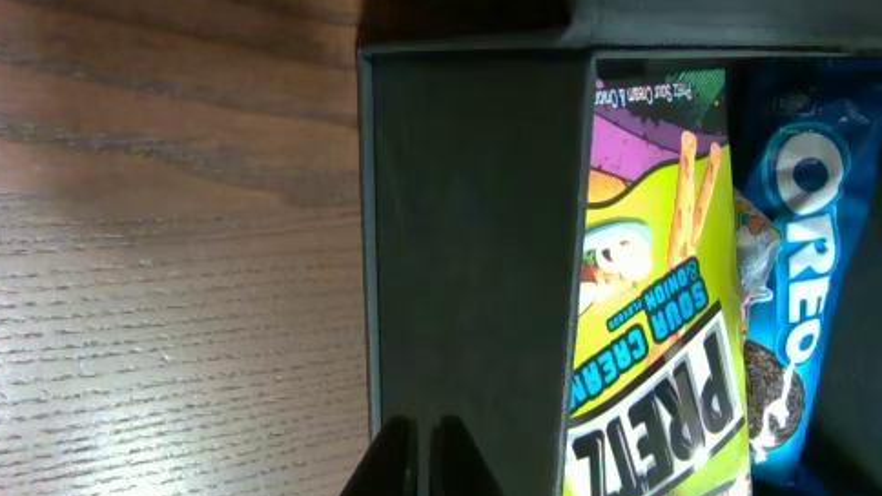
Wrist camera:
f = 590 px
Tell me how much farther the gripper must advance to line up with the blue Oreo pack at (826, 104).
Approximately 0.133 metres.
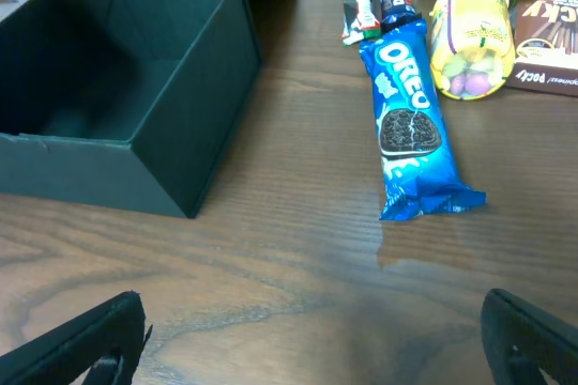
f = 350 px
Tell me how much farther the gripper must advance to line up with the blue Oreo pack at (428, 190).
Approximately 0.107 metres.
